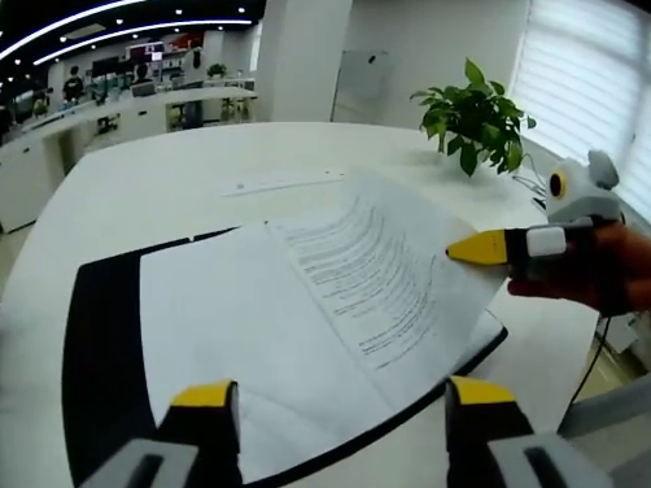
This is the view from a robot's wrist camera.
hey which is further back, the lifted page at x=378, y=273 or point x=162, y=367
Ranking the lifted page at x=378, y=273 and point x=162, y=367 by depth, the farther comes out as the lifted page at x=378, y=273.
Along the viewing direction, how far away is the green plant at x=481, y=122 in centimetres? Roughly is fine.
The green plant at x=481, y=122 sits 66 centimetres from the camera.
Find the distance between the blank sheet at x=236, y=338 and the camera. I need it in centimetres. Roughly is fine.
From the lens, the blank sheet at x=236, y=338 is about 23 centimetres away.
